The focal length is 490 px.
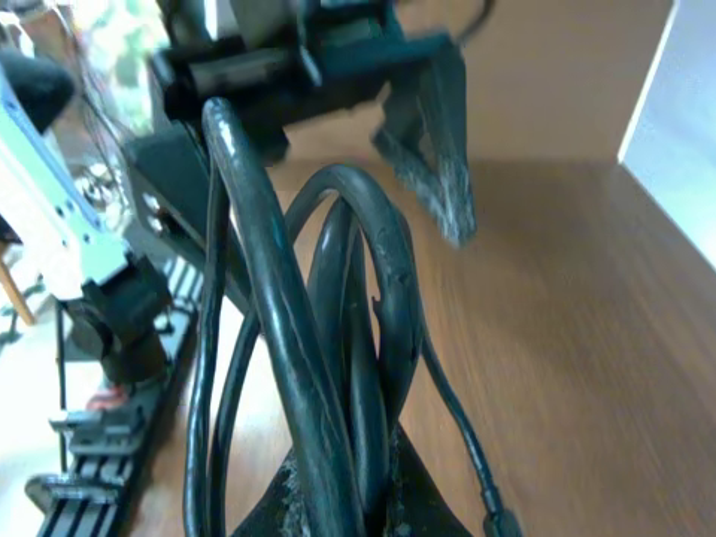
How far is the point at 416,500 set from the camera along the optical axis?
62 millimetres

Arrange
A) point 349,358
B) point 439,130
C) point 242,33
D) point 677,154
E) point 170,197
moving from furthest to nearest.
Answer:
point 677,154 → point 439,130 → point 242,33 → point 170,197 → point 349,358

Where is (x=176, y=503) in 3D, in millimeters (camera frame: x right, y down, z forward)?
(-169, 219, 452)

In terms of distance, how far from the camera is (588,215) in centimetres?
82.5

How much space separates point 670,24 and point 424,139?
860 millimetres

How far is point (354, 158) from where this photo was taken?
970mm

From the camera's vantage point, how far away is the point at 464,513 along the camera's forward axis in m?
0.442

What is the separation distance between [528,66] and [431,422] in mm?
682

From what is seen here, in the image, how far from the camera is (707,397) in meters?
0.537

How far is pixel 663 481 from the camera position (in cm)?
46.3

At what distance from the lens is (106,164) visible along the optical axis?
2.612 metres

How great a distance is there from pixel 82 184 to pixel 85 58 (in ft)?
1.995

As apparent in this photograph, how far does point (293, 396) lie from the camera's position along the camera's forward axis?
0.212 ft

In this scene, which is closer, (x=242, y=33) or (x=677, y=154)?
(x=242, y=33)

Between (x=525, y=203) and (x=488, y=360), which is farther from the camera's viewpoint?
(x=525, y=203)

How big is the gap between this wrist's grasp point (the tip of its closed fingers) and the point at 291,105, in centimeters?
14.1

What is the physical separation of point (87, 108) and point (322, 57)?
272.0 cm

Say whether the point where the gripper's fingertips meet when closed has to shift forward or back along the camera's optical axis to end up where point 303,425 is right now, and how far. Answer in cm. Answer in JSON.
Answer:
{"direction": "back", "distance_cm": 3.2}

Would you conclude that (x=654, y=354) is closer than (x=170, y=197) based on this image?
No

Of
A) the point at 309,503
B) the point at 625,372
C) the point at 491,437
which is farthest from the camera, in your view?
the point at 625,372

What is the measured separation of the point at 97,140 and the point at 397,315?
2.885 metres

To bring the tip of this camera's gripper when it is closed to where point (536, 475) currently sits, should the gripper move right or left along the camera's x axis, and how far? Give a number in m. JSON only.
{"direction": "right", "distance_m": 0.173}

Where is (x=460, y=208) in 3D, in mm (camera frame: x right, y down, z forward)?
(44, -26, 207)

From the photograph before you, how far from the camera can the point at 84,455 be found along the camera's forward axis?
0.466 m

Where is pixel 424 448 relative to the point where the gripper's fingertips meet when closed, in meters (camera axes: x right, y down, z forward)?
(0.067, 0.148, 0.397)

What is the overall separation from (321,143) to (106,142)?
2.059 m

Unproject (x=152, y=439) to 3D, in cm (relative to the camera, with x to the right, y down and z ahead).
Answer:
(-21.1, 17.6, 50.0)
